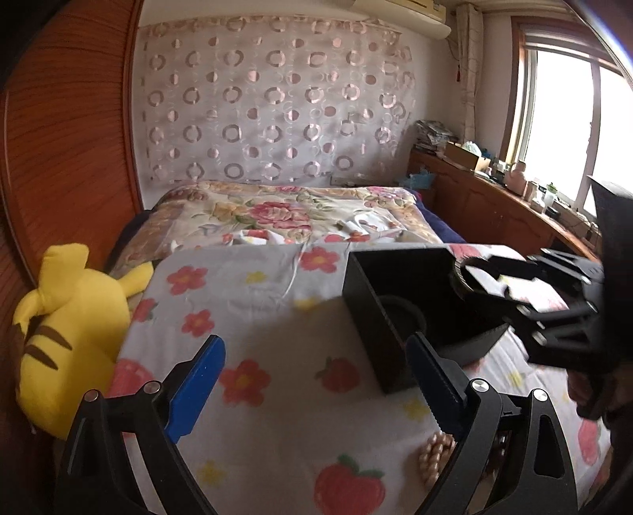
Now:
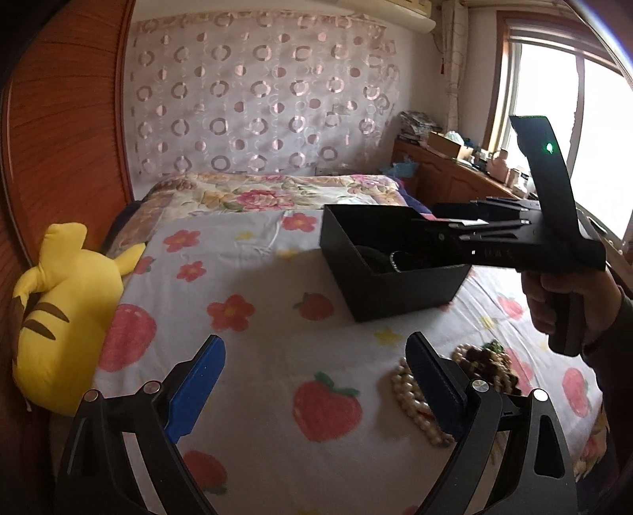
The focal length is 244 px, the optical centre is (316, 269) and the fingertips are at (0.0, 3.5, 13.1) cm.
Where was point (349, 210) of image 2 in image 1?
[378, 255]
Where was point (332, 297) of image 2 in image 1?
[358, 363]
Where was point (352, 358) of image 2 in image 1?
[378, 436]
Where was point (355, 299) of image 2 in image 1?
[382, 365]
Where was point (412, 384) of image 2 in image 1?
[438, 462]
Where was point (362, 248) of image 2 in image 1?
[390, 298]
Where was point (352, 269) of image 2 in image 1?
[379, 329]
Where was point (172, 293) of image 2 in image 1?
[176, 351]
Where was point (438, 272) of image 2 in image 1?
[474, 339]
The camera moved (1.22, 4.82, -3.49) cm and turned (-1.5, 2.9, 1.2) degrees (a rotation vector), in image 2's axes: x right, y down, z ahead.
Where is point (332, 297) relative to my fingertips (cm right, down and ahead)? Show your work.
In image 1: (358, 363)
Lens distortion: too large to triangulate
Depth ≈ 23.8 cm
Right of the camera ≈ 1.7 cm
Down from the camera ≈ 2.8 cm
From the fingertips = (right, down, depth) - fingertips = (1.7, 2.8, 23.8) - (0.0, 3.5, 13.1) = (1.7, -0.7, 10.7) cm
Is that point where the fingertips would close? no
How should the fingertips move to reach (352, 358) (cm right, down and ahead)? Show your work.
In image 1: (378, 436)
Lens distortion: too large to triangulate
Depth ≈ 18.6 cm
Right of the camera ≈ 3.0 cm
Down from the camera ≈ 7.1 cm
From the fingertips = (right, down, depth) - fingertips = (3.0, 7.1, 18.6) - (0.0, 3.5, 13.1) = (3.0, 3.6, 5.5) cm
Is that point where the fingertips would close? no
